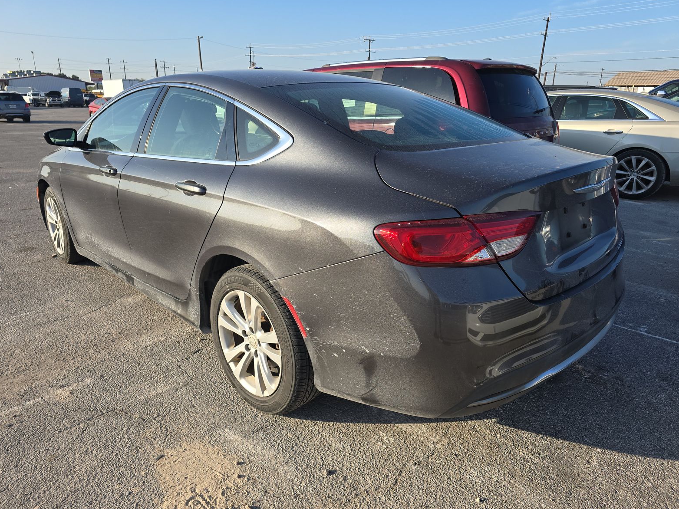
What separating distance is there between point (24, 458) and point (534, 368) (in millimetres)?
2184

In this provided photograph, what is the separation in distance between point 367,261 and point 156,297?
1744mm

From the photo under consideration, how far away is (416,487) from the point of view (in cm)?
208

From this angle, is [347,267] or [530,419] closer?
[347,267]

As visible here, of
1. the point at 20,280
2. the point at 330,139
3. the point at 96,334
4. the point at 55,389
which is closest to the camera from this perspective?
the point at 330,139

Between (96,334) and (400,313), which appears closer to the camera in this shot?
(400,313)

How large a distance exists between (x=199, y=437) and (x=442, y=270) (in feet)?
4.56

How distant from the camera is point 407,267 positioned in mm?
1848

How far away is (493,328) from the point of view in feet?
6.12

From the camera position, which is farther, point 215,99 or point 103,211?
point 103,211

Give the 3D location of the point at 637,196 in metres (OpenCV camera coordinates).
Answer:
(4.42, -0.86, 7.63)

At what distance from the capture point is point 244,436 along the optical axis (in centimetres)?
237

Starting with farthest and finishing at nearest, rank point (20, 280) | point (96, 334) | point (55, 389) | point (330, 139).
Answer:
point (20, 280)
point (96, 334)
point (55, 389)
point (330, 139)

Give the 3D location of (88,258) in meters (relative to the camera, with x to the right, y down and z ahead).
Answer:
(-2.02, 0.03, 4.11)

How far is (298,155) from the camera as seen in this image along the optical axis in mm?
2287

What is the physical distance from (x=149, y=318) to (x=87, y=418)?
116 cm

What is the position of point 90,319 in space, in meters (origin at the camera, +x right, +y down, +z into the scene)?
(-1.73, 0.45, 3.56)

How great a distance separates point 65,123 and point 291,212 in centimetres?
2916

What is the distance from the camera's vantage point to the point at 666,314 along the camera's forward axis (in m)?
3.61

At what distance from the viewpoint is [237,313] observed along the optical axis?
2.55 m

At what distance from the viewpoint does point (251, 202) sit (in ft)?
7.57

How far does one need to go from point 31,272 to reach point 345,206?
365 cm

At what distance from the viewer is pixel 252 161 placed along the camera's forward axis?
244cm
